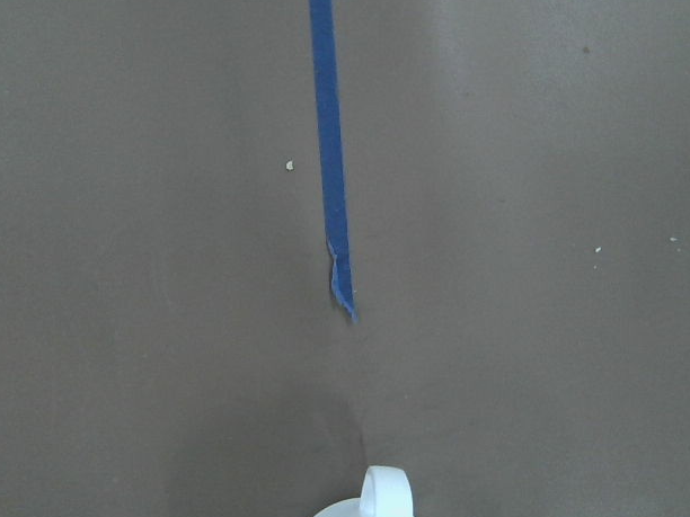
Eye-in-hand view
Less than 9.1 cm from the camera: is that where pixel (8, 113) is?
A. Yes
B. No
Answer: B.
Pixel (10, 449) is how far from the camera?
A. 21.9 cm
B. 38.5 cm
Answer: A.
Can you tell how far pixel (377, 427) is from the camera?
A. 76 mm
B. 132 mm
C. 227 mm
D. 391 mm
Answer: C.
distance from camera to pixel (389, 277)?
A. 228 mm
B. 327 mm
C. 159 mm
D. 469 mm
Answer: A.
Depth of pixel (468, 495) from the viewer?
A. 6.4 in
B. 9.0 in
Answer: B.
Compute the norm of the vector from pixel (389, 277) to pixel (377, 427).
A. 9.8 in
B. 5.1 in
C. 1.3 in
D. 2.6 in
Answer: D.
